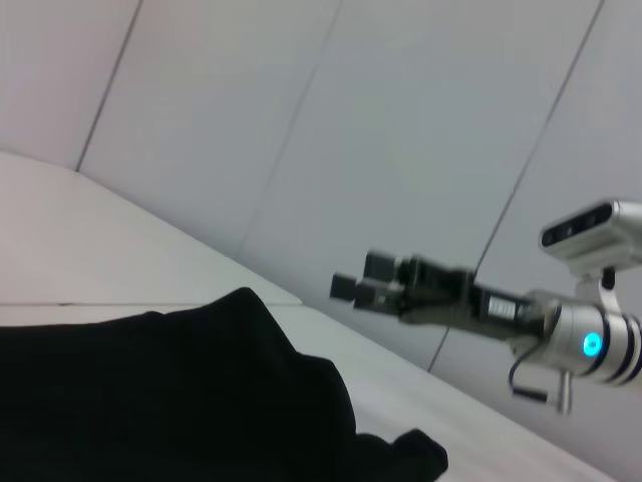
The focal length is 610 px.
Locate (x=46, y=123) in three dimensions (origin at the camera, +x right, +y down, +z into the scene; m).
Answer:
(-0.471, -0.215, 1.089)

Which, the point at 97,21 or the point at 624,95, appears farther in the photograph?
the point at 97,21

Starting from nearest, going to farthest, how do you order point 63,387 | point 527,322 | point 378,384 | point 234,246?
point 63,387 → point 527,322 → point 378,384 → point 234,246

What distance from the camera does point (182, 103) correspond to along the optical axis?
42.85 inches

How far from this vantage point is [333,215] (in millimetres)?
968

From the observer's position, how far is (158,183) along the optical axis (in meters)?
1.103

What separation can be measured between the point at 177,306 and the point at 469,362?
43.2 cm

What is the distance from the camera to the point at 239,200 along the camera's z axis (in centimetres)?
103.9

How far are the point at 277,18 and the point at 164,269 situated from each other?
1.618 feet

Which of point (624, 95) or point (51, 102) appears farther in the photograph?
point (51, 102)

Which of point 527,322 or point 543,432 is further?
point 543,432

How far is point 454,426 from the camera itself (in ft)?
2.219

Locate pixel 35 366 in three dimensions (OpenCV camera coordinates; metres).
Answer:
(-0.180, 0.078, 0.400)

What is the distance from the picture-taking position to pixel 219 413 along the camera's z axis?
0.426 meters

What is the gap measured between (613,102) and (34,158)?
3.083 ft

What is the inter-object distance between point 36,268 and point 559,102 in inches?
27.05

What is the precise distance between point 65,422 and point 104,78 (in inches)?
35.71

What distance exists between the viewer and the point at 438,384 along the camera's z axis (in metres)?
0.828

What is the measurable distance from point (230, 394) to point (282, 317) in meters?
0.359

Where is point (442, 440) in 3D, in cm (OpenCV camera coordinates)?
(12.8, 19.5, 61.4)

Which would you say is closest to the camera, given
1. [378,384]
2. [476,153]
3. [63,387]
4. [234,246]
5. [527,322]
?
[63,387]

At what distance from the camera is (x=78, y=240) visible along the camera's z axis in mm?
740

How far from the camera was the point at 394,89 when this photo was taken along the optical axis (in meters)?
0.937
